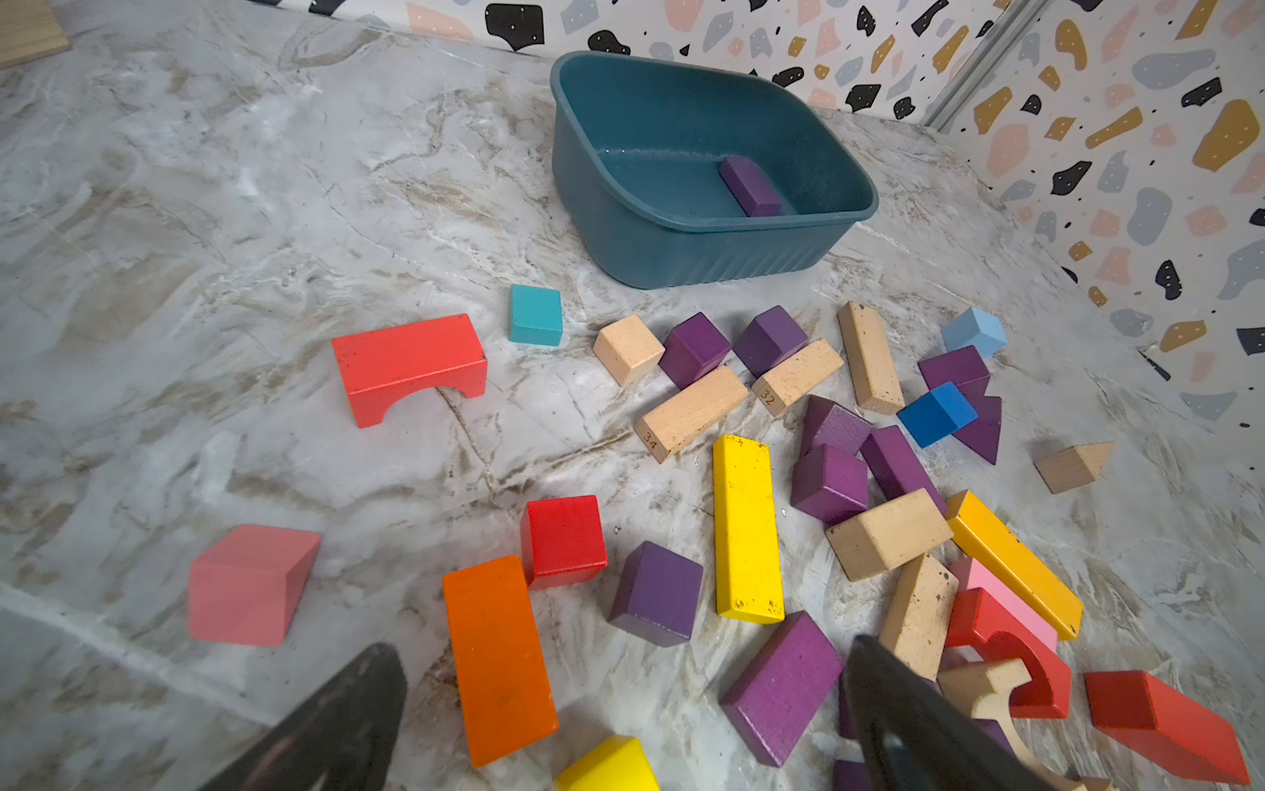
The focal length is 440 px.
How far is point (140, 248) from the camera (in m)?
0.21
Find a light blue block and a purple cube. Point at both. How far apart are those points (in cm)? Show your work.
Light blue block: at (534, 303), depth ≈ 24.8 cm
Purple cube: at (771, 704), depth ≈ 18.9 cm
Gap in the image plane ≈ 20.6 cm
Depth gap = 24.8 − 18.9 = 5.9 cm
Straight-line distance = √(gap in the image plane² + depth gap²) = √(20.6² + 5.9²) = 21.4 cm
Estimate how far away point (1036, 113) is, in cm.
57.8
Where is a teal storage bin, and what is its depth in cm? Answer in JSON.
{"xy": [652, 119], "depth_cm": 36.2}
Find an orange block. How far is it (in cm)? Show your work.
Location: (503, 679)
Opposite edges: (456, 670), (541, 650)
Apparent size = √((541 − 456)² + (670 − 650)²) = 87 px
Actual size ≈ 2.9 cm
Distance from the camera = focal length × actual size ÷ apparent size = 440 × 2.9 ÷ 87 = 14.7 cm
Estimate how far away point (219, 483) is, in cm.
17.4
